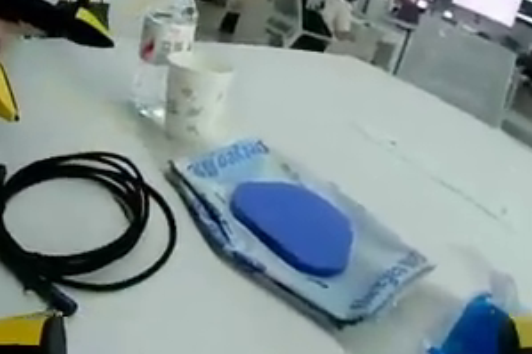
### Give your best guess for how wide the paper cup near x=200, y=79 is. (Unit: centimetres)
5.9cm

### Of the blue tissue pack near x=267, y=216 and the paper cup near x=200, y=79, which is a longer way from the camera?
the paper cup

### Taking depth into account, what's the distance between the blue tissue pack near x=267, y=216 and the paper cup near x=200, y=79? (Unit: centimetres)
14.8cm

